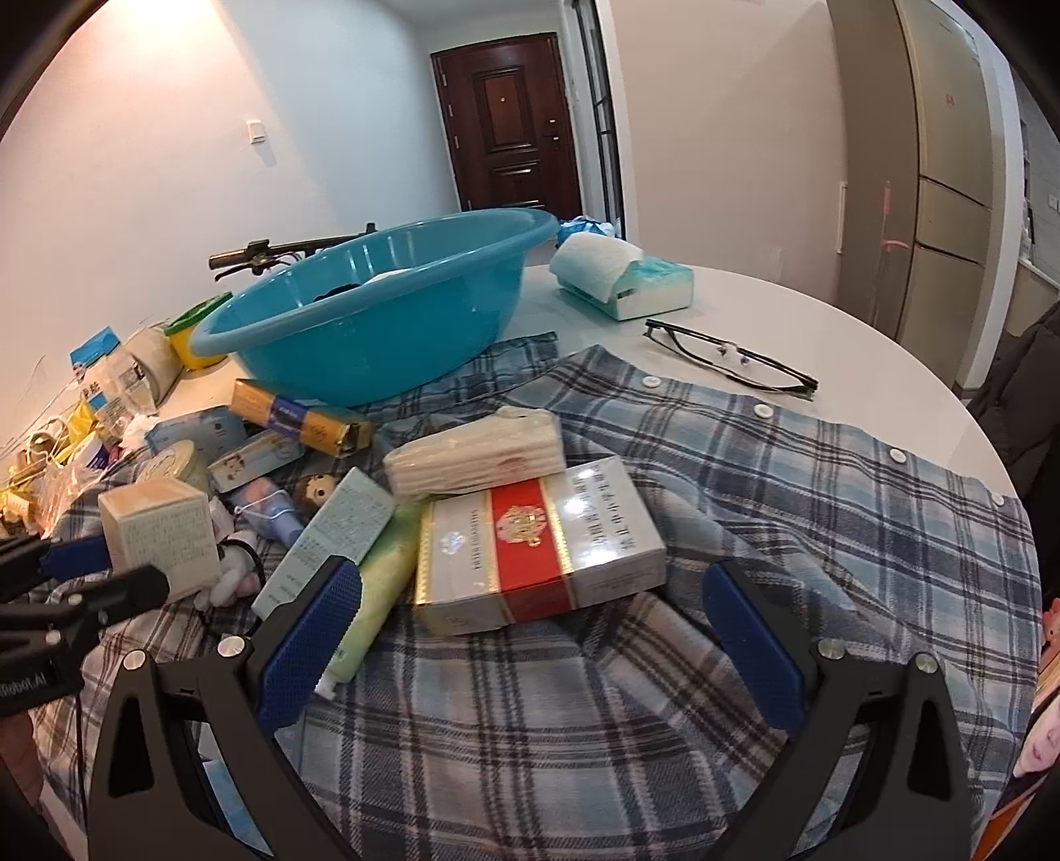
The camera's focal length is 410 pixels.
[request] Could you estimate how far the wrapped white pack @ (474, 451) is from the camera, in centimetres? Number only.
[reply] 16.7
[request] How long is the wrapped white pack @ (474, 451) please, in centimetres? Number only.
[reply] 7.6
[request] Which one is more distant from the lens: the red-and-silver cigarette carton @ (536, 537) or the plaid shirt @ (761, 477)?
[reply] plaid shirt
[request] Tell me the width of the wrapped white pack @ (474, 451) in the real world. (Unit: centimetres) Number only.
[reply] 2.9
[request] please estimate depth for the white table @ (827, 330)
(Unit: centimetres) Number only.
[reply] 29.9
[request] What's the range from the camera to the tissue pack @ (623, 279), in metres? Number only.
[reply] 0.320
